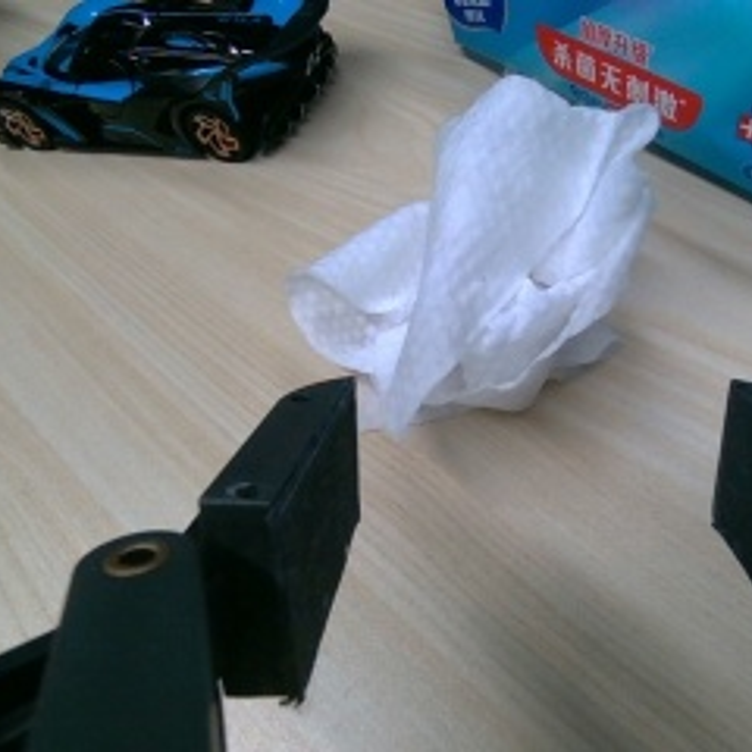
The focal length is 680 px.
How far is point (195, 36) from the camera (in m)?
0.23
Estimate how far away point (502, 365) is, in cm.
14.3
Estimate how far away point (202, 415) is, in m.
0.18
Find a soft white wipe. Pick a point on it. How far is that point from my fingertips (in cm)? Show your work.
Where the fingertips would meet: pixel (526, 415), depth: about 11.2 cm
Soft white wipe: pixel (455, 305), depth: about 13.9 cm
Ahead = object depth - fingertip depth = 13.9 - 11.2 = 2.7 cm
Right of the fingertips: about -1.2 cm
Down from the fingertips: about -2.1 cm
Distance = sqrt(ahead^2 + right^2 + down^2) = sqrt(2.7^2 + (-1.2)^2 + (-2.1)^2) = 3.6 cm
